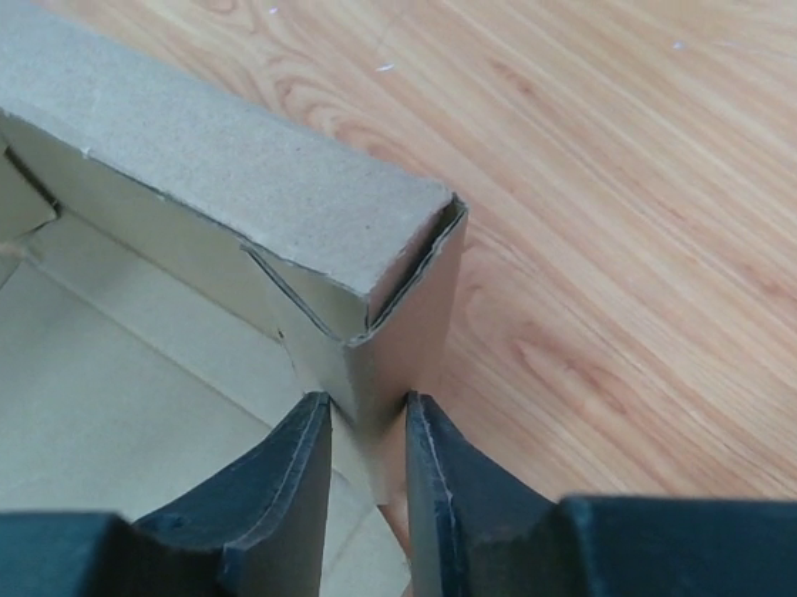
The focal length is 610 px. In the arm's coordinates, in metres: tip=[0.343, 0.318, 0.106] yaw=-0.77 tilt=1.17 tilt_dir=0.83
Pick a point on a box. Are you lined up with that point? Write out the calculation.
Box: at (71, 373)
Where the gripper would land if lowered vertically: (343, 413)
Error right in the image ≈ -0.125 m
Error up in the image ≈ 0.034 m
Image right, in the arm's axes = (cos(yaw), sin(yaw)) = (cos(-0.77), sin(-0.77)) = (0.718, -0.696)
Image up, in the arm's axes = (-sin(yaw), cos(yaw)) = (0.696, 0.718)
Move = error right × image right + error up × image up = -0.125 × (0.718, -0.696) + 0.034 × (0.696, 0.718) = (-0.066, 0.111) m
New position = tip + move = (0.343, 0.318) + (-0.066, 0.111) = (0.277, 0.429) m
Length of the move = √((-0.066)² + 0.111²) = 0.129 m
Lined up (within 0.02 m)? 0.129 ≥ 0.02, so no
